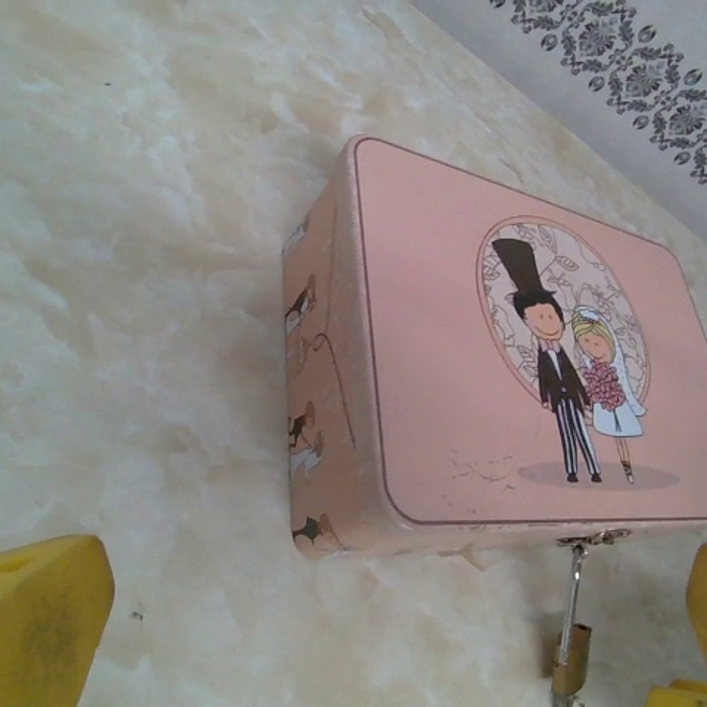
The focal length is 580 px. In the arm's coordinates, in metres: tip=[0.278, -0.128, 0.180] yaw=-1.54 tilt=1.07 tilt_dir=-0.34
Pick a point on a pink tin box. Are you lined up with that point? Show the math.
Pink tin box: pixel (504, 379)
Spot straight below the gripper: (156, 628)
Offset right in the picture: about 0.104 m
Offset up in the picture: about 0.097 m
Picture right, in the arm's axes = (cos(yaw), sin(yaw)) = (cos(-1.54), sin(-1.54)) = (0.031, -1.000)
Picture up, in the arm's axes = (-sin(yaw), cos(yaw)) = (1.000, 0.031)
Move = offset right * picture right + offset up * picture up = 0.104 * (0.031, -1.000) + 0.097 * (1.000, 0.031) = (0.100, -0.101) m
Target = tip + move = (0.278, -0.128) + (0.100, -0.101) = (0.378, -0.229) m
Distance to move = sqrt(0.100^2 + (-0.101)^2) = 0.142 m
Lined up (within 0.02 m)? 0.142 >= 0.02, so no
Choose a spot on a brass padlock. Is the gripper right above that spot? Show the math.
Brass padlock: pixel (570, 673)
Spot straight below the gripper: (156, 628)
Offset right in the picture: about 0.197 m
Offset up in the picture: about -0.014 m
Picture right, in the arm's axes = (cos(yaw), sin(yaw)) = (cos(-1.54), sin(-1.54)) = (0.031, -1.000)
Picture up, in the arm's axes = (-sin(yaw), cos(yaw)) = (1.000, 0.031)
Move = offset right * picture right + offset up * picture up = 0.197 * (0.031, -1.000) + (-0.014) * (1.000, 0.031) = (-0.008, -0.197) m
Target = tip + move = (0.278, -0.128) + (-0.008, -0.197) = (0.270, -0.325) m
Distance to move = sqrt((-0.008)^2 + (-0.197)^2) = 0.197 m
Lined up (within 0.02 m)? 0.197 >= 0.02, so no
